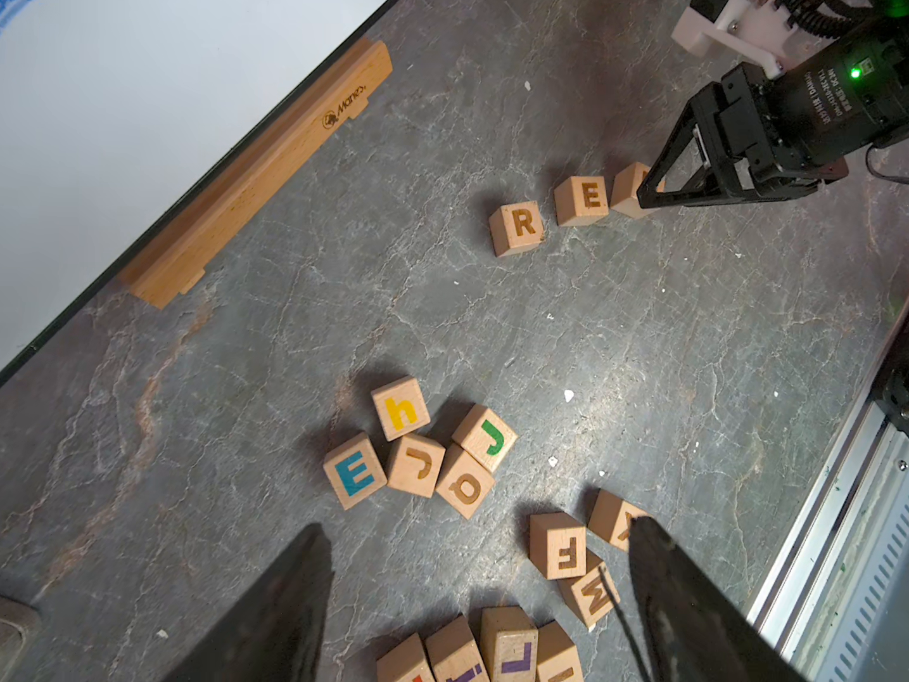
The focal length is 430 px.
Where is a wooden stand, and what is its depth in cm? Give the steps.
Location: (161, 274)
Opposite edges: (138, 297), (386, 48)
Size in pixels = √((386 − 138)² + (297 − 48)²) = 351 px
Physical size ≈ 18.9 cm
Distance = focal length × physical size ÷ size in pixels = 430 × 18.9 ÷ 351 = 23.2 cm
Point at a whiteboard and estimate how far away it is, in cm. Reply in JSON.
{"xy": [85, 52], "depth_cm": 16.4}
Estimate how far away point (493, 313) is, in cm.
32.6
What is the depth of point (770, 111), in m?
0.251
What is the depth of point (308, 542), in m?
0.086
